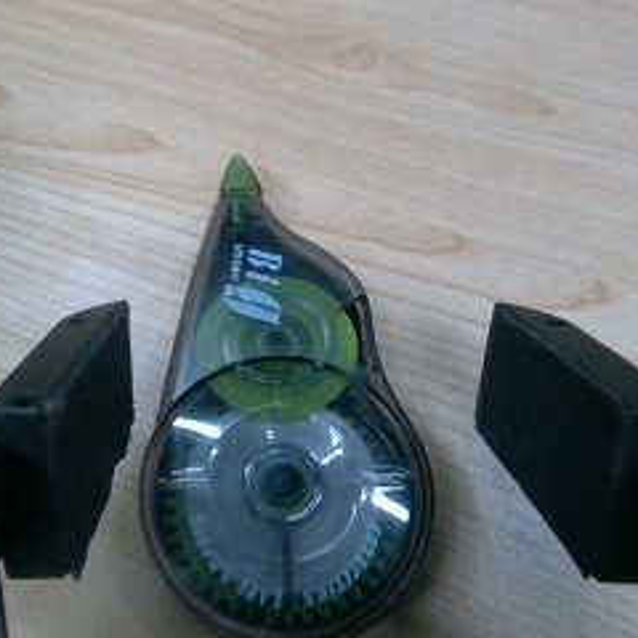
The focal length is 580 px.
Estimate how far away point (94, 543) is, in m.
0.104
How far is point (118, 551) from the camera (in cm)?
10.3
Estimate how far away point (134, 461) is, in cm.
9.9
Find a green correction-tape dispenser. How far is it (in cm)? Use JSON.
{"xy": [285, 501], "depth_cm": 9.4}
